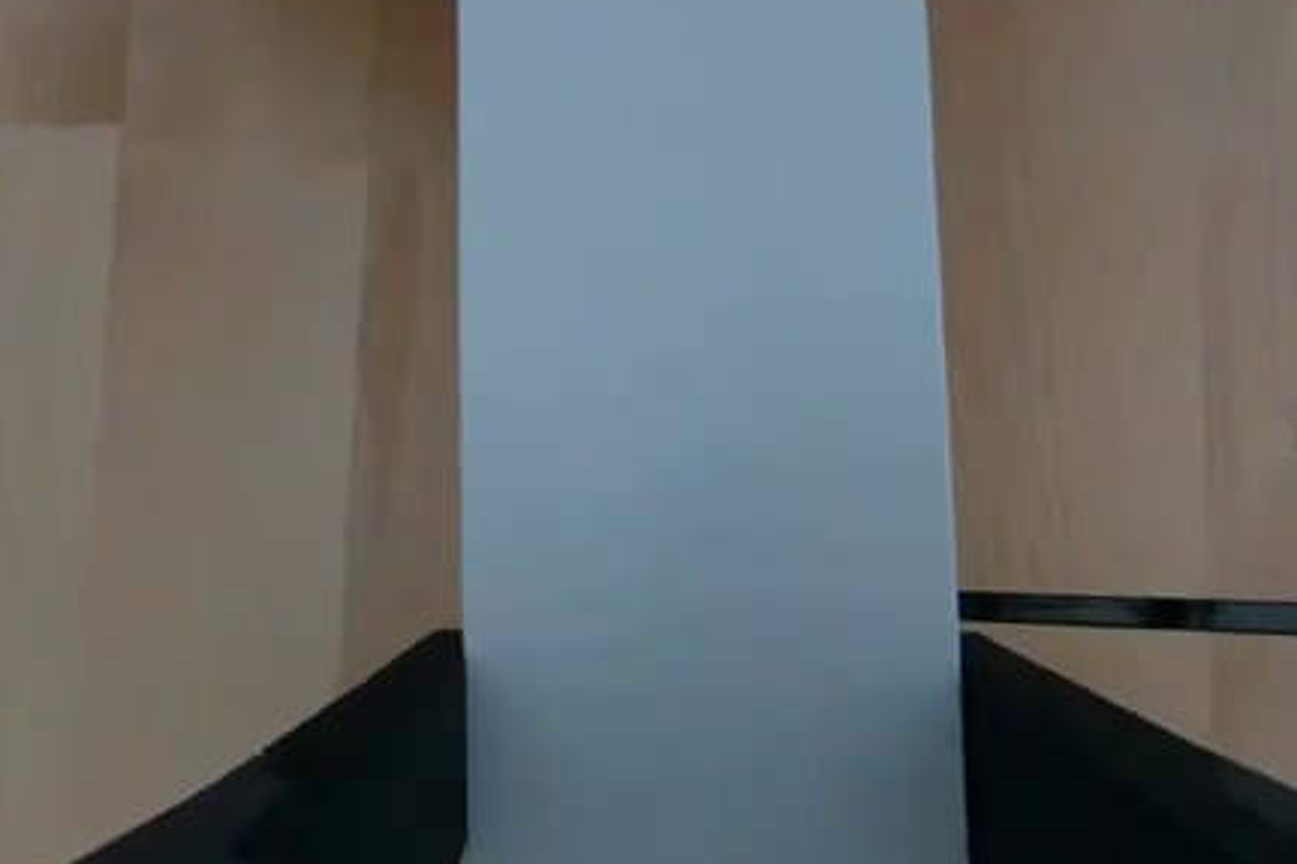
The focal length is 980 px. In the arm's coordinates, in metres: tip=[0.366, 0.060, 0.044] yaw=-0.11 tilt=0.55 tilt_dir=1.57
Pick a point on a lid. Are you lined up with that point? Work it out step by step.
Lid: at (696, 413)
Where the gripper would land: (711, 671)
Error right in the image ≈ -0.001 m
Error up in the image ≈ 0.026 m
Image right, in the arm's axes = (cos(yaw), sin(yaw)) = (cos(-0.11), sin(-0.11)) = (0.994, -0.110)
Image up, in the arm's axes = (-sin(yaw), cos(yaw)) = (0.110, 0.994)
Move = error right × image right + error up × image up = -0.001 × (0.994, -0.110) + 0.026 × (0.110, 0.994) = (0.002, 0.026) m
Target = tip + move = (0.366, 0.060) + (0.002, 0.026) = (0.368, 0.086) m
Distance to move = √(0.002² + 0.026²) = 0.026 m
Lined up (within 0.02 m)? 0.026 ≥ 0.02, so no
